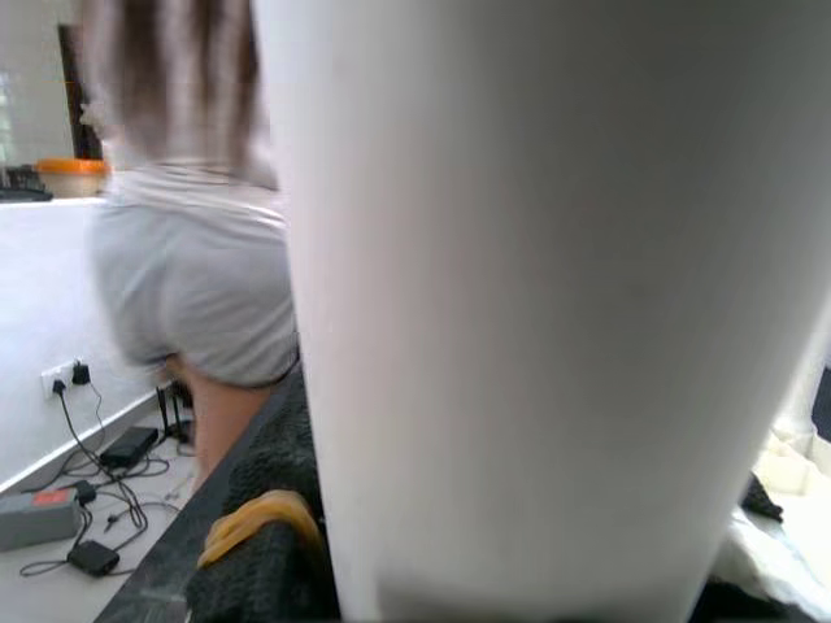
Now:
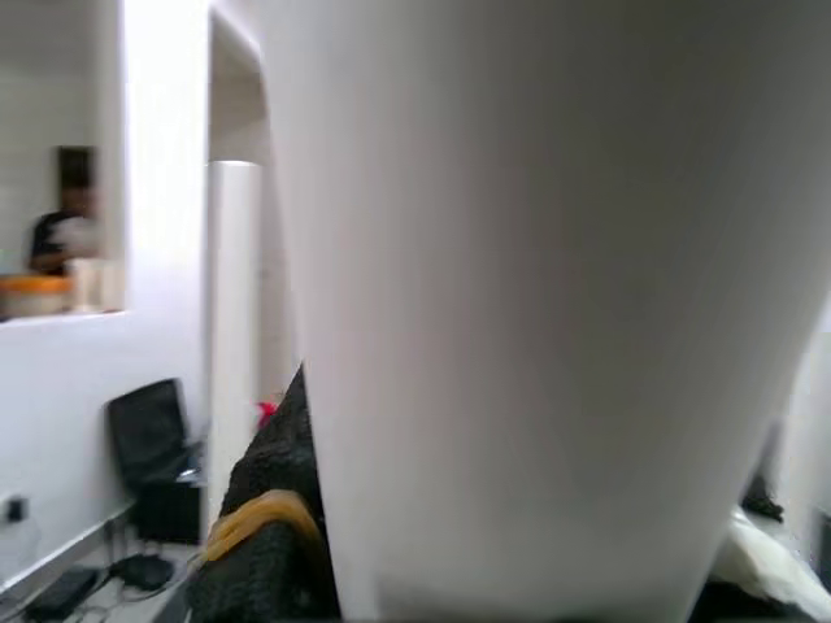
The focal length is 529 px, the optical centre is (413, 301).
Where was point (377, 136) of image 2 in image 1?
out of view
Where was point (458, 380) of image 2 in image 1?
out of view
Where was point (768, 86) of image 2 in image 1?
out of view
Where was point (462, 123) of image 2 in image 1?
out of view
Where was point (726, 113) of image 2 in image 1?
out of view
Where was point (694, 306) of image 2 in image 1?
out of view
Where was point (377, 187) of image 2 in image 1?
out of view
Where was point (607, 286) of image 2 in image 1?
out of view
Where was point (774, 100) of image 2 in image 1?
out of view
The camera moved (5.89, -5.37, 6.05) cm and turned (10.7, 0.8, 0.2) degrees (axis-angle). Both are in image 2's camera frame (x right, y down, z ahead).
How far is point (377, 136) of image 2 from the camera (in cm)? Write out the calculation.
Match in image 1: out of view, so can't triangulate
Estimated depth ≈ 4.9 cm
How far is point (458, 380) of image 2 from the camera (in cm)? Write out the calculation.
Match in image 1: out of view, so can't triangulate
Estimated depth ≈ 5.3 cm
